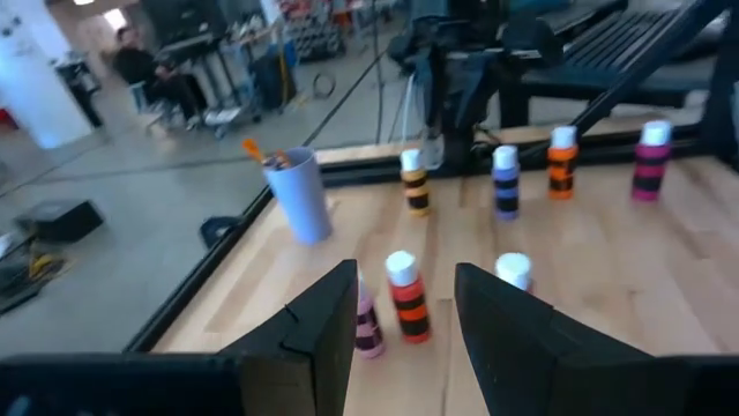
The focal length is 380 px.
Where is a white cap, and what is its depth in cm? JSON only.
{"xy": [401, 260], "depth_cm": 34.4}
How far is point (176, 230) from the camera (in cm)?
253.8
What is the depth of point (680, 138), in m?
0.575
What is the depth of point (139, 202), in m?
3.065
